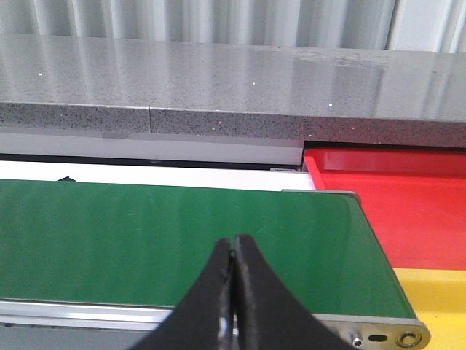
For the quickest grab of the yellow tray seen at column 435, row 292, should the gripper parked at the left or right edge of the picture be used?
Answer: right
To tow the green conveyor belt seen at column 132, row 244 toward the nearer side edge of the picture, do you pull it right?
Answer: no
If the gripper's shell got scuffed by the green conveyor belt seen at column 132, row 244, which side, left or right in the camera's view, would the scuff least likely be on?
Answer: right
